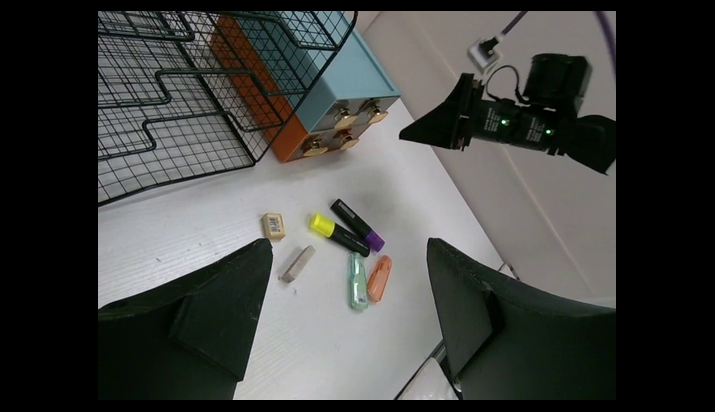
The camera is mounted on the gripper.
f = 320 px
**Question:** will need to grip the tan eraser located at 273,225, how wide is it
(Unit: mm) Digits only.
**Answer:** 26

